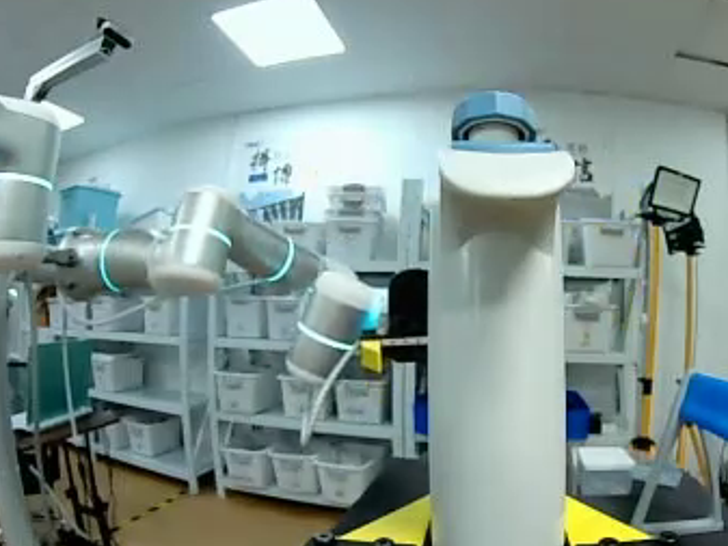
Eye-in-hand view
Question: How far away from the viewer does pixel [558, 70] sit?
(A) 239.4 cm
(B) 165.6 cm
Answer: A

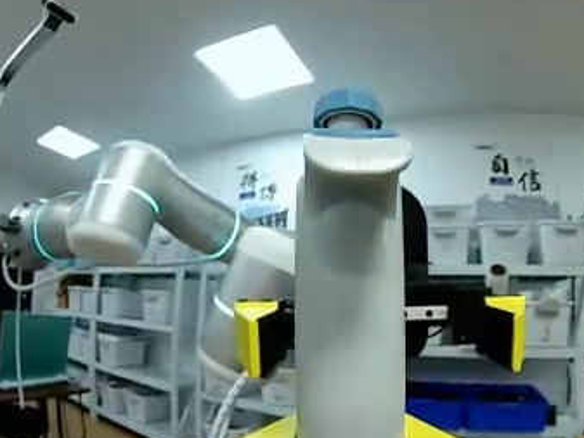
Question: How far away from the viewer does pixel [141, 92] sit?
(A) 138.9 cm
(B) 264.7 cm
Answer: B

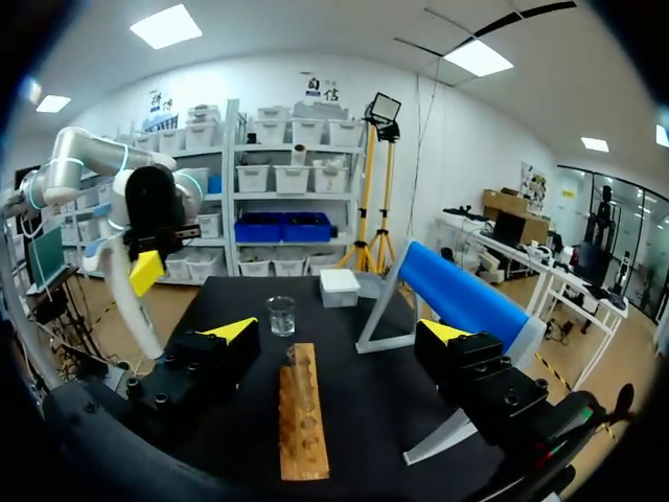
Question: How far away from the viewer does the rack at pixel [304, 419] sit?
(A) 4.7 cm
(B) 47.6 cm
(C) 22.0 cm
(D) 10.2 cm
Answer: C

